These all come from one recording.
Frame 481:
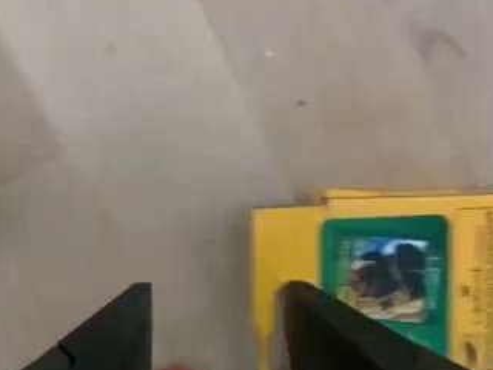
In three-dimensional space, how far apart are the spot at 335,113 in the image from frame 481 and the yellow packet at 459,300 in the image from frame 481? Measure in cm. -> 5.5
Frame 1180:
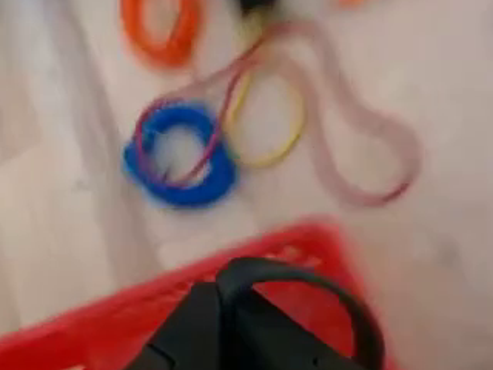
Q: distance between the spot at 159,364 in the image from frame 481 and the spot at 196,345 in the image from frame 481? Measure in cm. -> 1.0
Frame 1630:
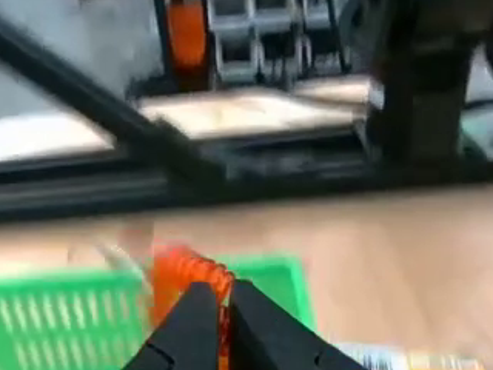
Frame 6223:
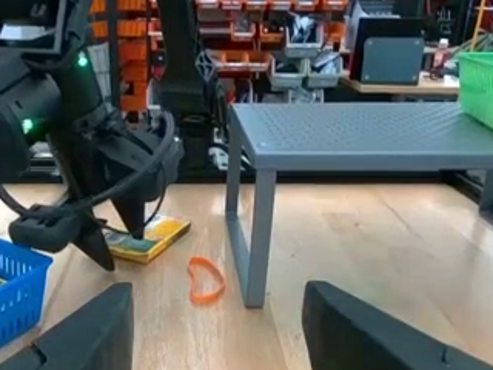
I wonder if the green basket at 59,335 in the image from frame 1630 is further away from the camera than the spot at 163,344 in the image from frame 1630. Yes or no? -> yes
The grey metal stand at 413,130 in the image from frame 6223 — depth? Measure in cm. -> 45.4
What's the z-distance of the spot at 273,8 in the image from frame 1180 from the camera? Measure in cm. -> 21.6
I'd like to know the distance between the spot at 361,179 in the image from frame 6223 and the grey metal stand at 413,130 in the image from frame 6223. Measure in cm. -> 32.5
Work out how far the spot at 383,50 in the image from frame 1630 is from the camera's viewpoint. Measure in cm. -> 30.4
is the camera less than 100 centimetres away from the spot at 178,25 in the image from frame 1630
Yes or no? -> no
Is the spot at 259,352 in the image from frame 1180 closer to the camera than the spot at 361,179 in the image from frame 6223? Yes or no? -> yes
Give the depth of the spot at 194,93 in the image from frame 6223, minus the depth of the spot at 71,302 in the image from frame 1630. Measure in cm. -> 43.4
